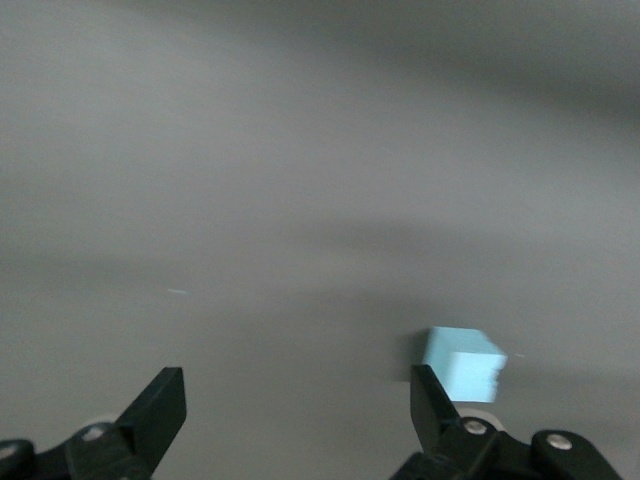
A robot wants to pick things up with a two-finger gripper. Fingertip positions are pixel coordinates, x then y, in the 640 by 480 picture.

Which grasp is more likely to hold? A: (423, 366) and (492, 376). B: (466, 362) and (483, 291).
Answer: A

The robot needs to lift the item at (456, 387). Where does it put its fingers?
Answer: [[439, 387], [491, 333]]

